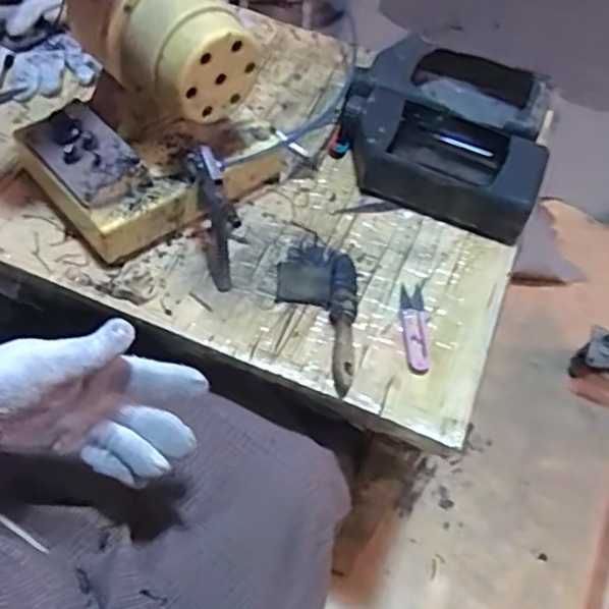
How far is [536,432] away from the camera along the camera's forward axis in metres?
1.116

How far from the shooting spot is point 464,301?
2.078ft

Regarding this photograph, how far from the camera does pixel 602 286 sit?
1289mm

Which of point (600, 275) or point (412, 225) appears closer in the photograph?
point (412, 225)

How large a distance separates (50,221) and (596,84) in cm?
163.0

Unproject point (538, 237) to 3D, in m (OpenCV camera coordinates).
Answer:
(0.484, -0.138, 1.338)

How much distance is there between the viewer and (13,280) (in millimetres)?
636

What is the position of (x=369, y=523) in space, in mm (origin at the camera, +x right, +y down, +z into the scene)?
(79, 269, 792)

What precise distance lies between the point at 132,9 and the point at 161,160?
0.146 meters

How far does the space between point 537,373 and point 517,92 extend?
0.587 meters

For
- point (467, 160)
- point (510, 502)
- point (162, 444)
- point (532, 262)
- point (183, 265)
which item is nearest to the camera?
point (162, 444)

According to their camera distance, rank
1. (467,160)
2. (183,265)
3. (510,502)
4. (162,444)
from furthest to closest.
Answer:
1. (510,502)
2. (467,160)
3. (183,265)
4. (162,444)

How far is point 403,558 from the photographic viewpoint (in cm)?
97.3

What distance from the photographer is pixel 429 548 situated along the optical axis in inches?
38.91

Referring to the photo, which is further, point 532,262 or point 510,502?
point 532,262

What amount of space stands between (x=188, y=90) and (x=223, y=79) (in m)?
0.034

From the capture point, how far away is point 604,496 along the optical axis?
3.436ft

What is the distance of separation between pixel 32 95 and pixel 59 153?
19.2cm

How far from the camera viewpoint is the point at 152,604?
46.0 cm

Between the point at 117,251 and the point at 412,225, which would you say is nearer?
the point at 117,251

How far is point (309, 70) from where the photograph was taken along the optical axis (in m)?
0.814

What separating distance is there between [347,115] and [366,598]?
0.671 metres

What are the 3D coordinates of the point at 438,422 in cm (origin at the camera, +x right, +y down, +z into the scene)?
(11.6, 10.2, 56.0)
